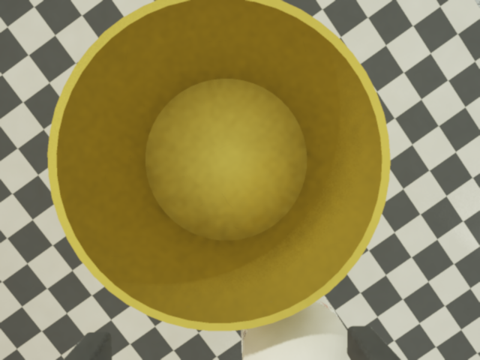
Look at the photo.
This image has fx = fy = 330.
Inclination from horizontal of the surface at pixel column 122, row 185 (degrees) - 87 deg
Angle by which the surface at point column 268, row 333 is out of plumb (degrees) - 31 deg
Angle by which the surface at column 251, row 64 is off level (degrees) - 87 deg
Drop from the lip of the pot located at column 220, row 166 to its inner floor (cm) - 12.7 cm
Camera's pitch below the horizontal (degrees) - 85 deg
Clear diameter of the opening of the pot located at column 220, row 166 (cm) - 14.2 cm
